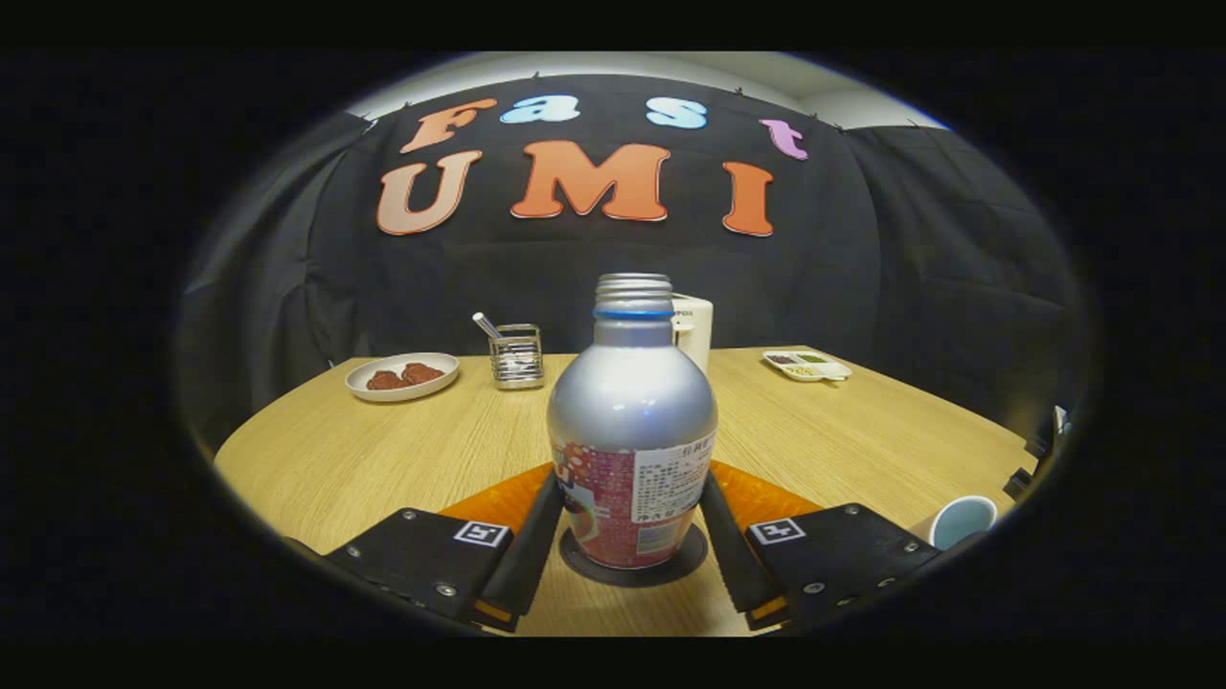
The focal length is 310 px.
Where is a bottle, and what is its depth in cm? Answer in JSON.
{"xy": [632, 398], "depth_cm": 9.6}
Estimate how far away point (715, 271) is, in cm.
61.0
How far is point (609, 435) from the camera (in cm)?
9.4
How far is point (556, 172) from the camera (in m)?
0.51
